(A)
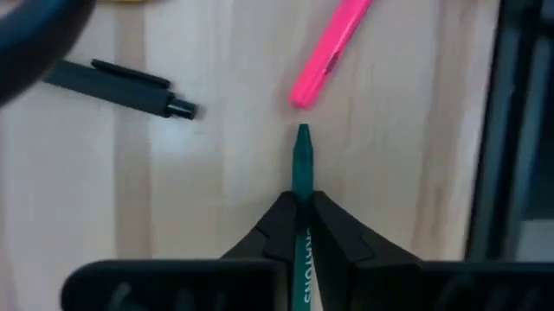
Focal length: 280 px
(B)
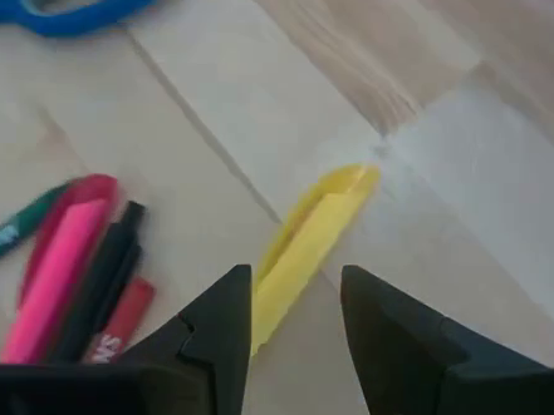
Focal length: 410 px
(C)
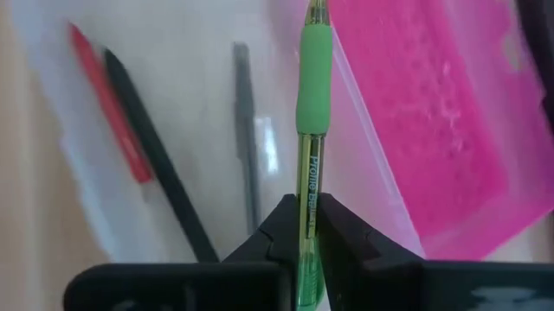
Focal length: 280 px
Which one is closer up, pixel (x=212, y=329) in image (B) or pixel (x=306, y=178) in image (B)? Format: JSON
{"result": "pixel (x=212, y=329) in image (B)"}
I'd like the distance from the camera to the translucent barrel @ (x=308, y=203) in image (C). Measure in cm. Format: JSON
{"result_cm": 9.7}
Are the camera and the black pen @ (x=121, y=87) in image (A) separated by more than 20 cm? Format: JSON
{"result": false}
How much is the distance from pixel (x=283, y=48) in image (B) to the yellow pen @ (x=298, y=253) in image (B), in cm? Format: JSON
{"result_cm": 7.5}
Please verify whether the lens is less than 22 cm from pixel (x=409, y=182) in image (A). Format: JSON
{"result": true}
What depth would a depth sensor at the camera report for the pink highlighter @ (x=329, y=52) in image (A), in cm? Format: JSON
{"result_cm": 8.9}
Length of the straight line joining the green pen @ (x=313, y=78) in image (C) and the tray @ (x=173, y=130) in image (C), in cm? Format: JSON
{"result_cm": 9.4}
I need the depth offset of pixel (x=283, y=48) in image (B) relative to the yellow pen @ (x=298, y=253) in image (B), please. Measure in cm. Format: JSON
{"result_cm": 2.1}
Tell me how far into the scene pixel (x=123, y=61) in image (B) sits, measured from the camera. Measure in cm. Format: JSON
{"result_cm": 15.2}
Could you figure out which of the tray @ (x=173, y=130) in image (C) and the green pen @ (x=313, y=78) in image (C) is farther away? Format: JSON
{"result": "tray"}
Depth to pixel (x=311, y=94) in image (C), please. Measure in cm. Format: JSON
{"result_cm": 9.1}
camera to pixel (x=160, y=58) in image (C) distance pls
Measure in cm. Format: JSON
{"result_cm": 15.5}
